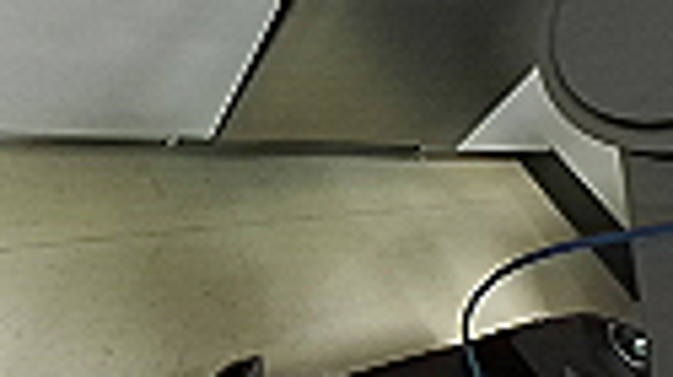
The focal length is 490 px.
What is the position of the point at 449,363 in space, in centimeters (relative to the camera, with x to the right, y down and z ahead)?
(11.4, 17.6, 49.7)

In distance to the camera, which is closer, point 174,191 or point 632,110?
point 632,110

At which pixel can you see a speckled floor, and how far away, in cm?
(158, 304), 64.3 cm

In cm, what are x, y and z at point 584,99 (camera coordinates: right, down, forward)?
(12.8, -4.6, 25.2)

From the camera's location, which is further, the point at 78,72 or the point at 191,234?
the point at 191,234

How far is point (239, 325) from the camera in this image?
680 mm

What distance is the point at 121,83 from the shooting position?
1.927ft

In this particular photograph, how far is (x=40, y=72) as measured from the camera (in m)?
0.532

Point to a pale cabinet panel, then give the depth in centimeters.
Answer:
[56,8], 48.2 centimeters

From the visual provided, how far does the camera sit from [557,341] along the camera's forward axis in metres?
0.521

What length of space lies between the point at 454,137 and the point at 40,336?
2.967 ft

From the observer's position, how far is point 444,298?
3.065 feet

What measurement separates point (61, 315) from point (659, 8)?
2.105 feet

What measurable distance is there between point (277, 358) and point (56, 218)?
13.80 inches

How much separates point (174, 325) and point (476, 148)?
902mm

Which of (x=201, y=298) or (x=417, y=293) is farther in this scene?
(x=417, y=293)

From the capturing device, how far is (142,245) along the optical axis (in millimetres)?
681

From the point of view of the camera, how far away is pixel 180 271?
68.5 cm

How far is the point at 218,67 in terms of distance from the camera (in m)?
0.633
